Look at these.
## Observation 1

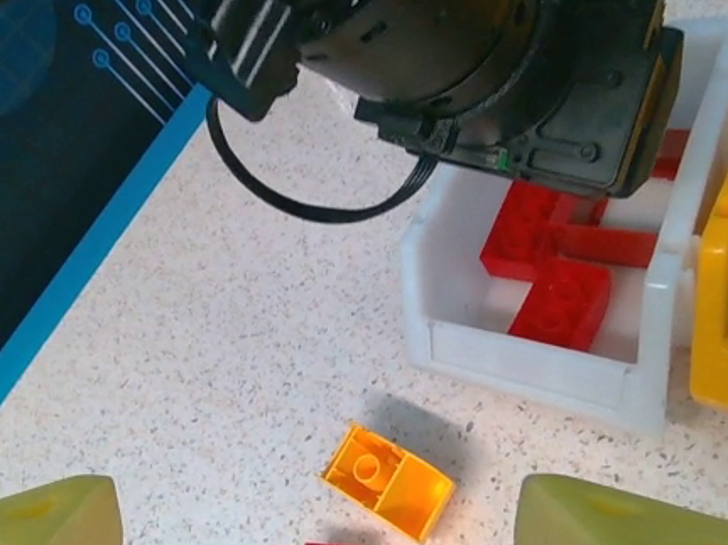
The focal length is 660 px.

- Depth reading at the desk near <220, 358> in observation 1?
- 447mm.
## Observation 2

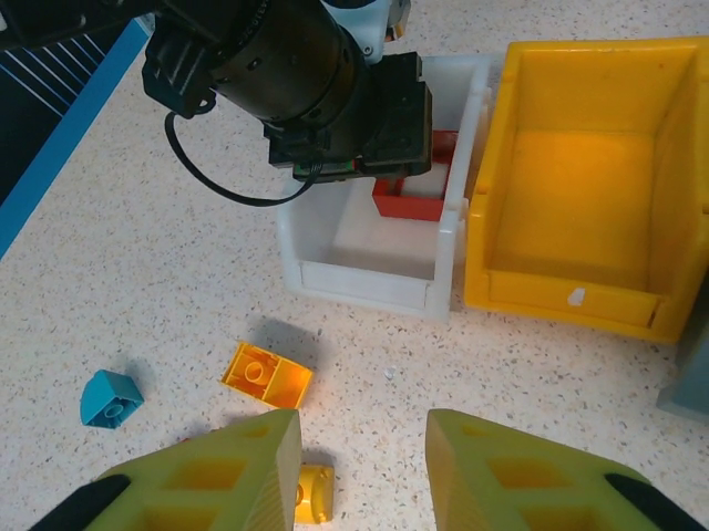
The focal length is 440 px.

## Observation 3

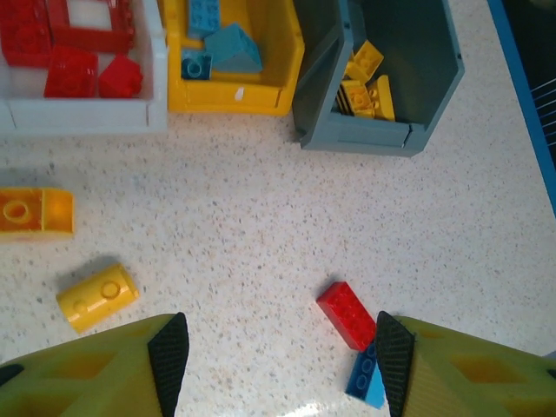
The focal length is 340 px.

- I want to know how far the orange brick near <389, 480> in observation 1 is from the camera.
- 306mm.
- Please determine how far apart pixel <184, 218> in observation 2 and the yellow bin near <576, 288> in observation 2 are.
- 347mm.
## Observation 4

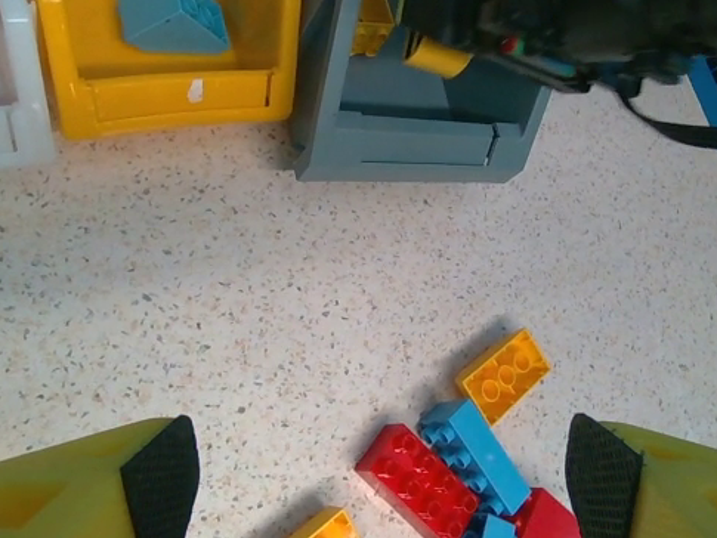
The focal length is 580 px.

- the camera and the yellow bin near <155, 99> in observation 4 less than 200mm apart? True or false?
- False.
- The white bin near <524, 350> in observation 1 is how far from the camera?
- 297mm.
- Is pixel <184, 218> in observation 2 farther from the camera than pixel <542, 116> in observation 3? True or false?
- False.
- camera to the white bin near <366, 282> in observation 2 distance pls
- 290mm.
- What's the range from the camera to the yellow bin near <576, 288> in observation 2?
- 250mm.
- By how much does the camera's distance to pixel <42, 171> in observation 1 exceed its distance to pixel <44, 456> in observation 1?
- 133mm.
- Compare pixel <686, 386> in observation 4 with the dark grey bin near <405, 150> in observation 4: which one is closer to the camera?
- The dark grey bin near <405, 150> in observation 4.
